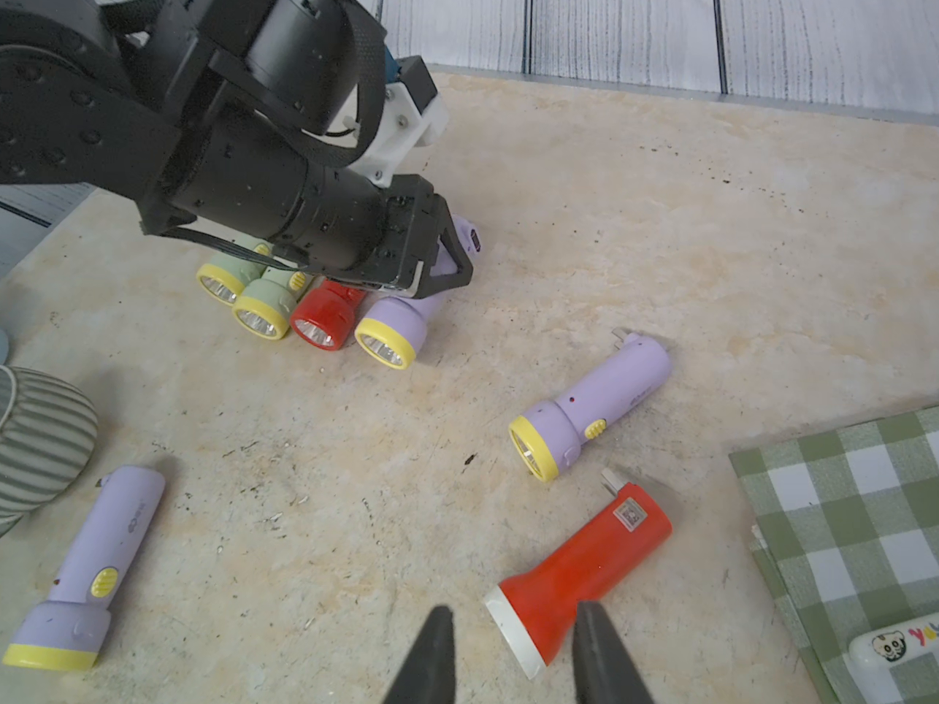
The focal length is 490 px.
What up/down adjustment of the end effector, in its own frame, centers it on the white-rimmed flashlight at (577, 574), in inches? down: 5.8
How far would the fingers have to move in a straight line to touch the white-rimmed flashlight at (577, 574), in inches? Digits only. 7.8
